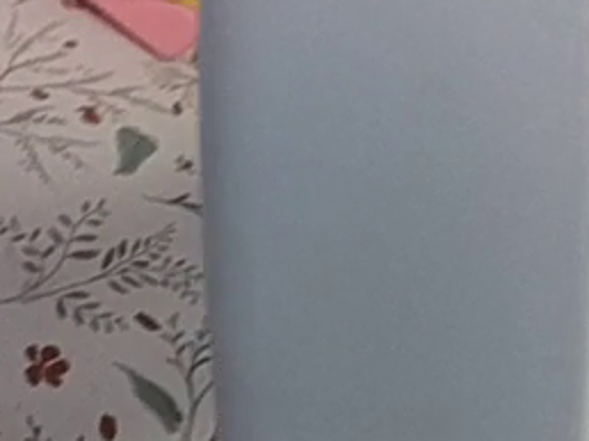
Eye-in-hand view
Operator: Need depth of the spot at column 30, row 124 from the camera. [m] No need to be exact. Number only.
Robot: 0.31
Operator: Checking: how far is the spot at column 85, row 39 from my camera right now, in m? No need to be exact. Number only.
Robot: 0.37
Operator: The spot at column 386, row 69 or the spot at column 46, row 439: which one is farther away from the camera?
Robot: spot at column 46, row 439
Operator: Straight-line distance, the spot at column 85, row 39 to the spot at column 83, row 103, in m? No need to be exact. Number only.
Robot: 0.05
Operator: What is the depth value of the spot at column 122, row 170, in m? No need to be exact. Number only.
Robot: 0.33
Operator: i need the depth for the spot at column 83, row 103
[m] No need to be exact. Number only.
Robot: 0.34
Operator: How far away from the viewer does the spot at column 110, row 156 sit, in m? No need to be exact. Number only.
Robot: 0.33
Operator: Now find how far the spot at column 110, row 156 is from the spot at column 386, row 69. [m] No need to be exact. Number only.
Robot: 0.29
